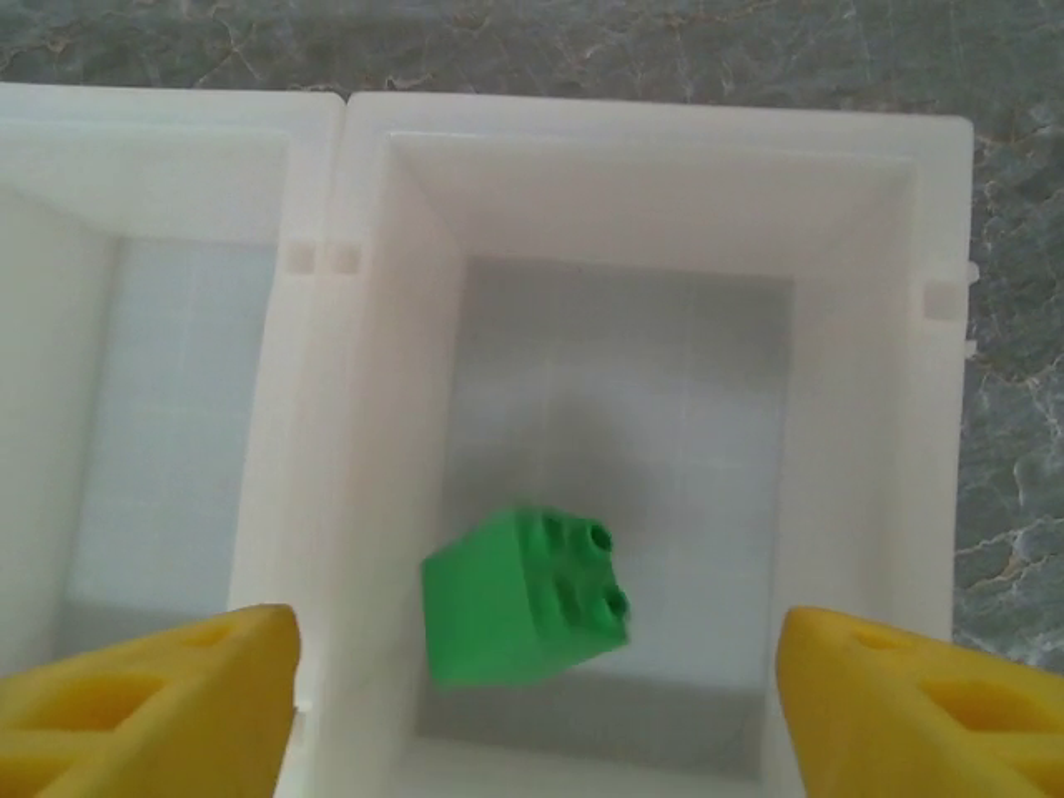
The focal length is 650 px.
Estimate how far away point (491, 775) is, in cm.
17.1
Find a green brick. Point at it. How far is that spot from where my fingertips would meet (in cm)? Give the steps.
Where the fingertips would meet: at (541, 638), depth ~ 9.3 cm
Green brick: at (526, 602), depth ~ 14.5 cm
Ahead = object depth - fingertip depth = 14.5 - 9.3 = 5.2 cm
Right of the fingertips ~ -0.3 cm
Down from the fingertips ~ 1.1 cm
Straight-line distance = sqrt(ahead**2 + right**2 + down**2) = sqrt(5.2**2 + (-0.3)**2 + 1.1**2) = 5.3 cm
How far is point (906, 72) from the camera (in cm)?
19.8
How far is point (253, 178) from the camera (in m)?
0.156
